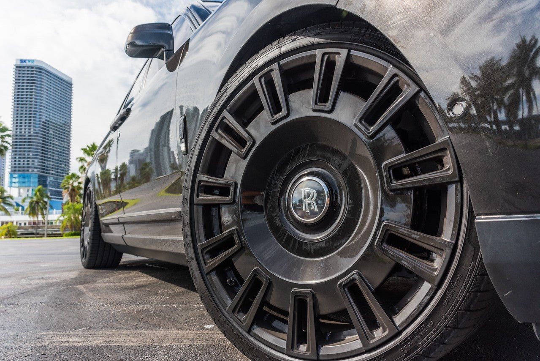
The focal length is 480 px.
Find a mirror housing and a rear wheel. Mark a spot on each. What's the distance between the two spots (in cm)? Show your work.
Mirror housing: pixel (150, 41), depth ≈ 263.9 cm
Rear wheel: pixel (94, 238), depth ≈ 407.5 cm
Difference across the image ≈ 150.0 cm
Depth difference = 407.5 - 263.9 = 143.6 cm
Straight-line distance = sqrt(difference across the image^2 + depth difference^2) = sqrt(150.0^2 + 143.6^2) = 207.7 cm
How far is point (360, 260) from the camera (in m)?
1.550
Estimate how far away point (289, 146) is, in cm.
176.2
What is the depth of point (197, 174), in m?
1.897
